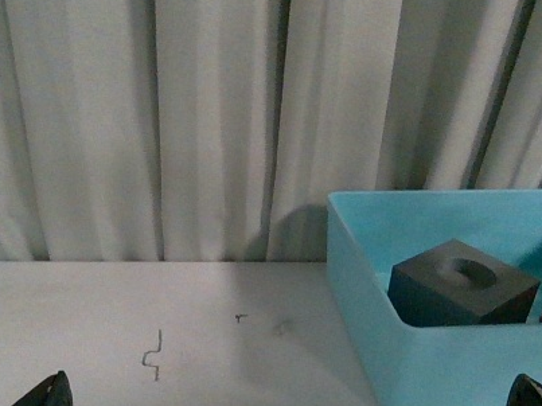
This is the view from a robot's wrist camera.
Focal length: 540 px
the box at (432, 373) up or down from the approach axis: down
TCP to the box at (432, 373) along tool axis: 22.1 cm
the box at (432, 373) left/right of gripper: right
